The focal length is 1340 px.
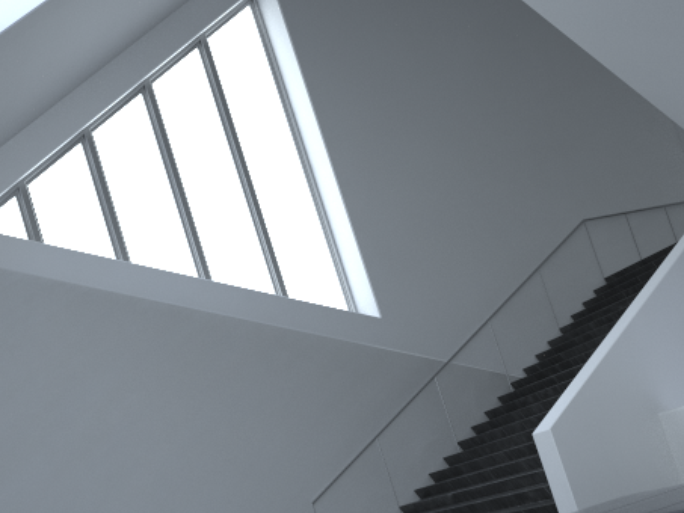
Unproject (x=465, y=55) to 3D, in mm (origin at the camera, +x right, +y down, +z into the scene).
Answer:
(2138, -3514, 24152)

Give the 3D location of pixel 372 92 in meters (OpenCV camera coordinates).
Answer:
(0.48, -2.69, 22.54)

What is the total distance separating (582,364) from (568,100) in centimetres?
735

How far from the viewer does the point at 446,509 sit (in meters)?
17.8

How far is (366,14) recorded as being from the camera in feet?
75.6

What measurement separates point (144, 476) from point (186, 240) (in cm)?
400

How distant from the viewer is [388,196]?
22.0 metres

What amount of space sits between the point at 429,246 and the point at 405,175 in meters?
1.25

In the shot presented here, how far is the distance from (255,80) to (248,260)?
3.18 meters

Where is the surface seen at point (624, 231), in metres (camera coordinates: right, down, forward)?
(5.09, -0.42, 25.05)

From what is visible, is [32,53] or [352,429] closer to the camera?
[32,53]

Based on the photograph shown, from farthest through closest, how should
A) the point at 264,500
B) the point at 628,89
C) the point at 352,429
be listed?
1. the point at 628,89
2. the point at 352,429
3. the point at 264,500

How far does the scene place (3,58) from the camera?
17.0m

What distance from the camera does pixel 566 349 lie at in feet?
71.8

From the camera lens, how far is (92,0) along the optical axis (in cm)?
1822

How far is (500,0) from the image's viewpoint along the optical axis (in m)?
25.2

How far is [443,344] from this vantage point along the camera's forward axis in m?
21.6

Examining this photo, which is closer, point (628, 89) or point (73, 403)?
point (73, 403)

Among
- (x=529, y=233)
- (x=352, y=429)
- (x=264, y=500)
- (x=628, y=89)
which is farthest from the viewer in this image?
(x=628, y=89)

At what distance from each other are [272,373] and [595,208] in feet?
26.5

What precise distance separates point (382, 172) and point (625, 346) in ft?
27.5

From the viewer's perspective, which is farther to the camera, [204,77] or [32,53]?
[204,77]

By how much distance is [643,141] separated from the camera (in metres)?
26.2
